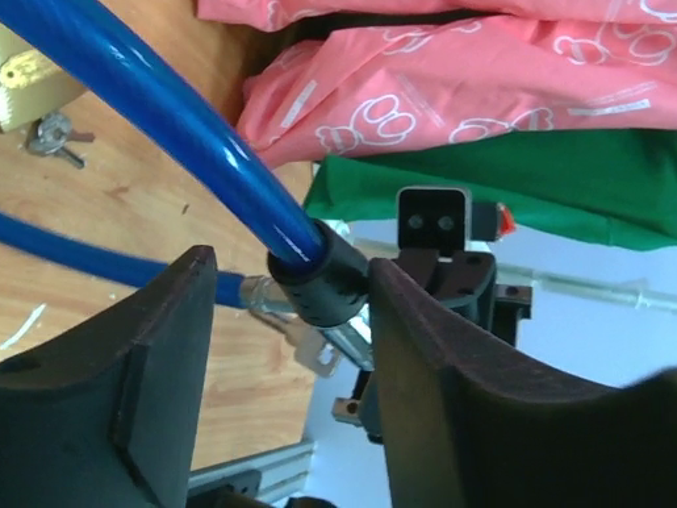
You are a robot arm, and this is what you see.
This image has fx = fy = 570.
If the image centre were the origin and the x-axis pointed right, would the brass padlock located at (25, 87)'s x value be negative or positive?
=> negative
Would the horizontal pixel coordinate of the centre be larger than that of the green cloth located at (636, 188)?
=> no
